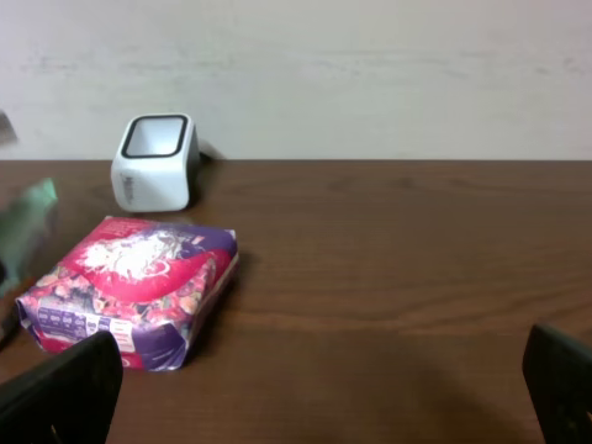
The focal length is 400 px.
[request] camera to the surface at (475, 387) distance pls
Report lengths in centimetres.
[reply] 26.3 cm.
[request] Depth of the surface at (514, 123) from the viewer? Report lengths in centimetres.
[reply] 55.9 cm.
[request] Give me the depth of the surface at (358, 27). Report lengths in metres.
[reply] 0.513 m.
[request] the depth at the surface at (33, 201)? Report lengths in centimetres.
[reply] 37.3 cm.
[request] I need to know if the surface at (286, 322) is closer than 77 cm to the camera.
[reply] Yes.
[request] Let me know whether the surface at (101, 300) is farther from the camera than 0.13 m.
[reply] Yes.
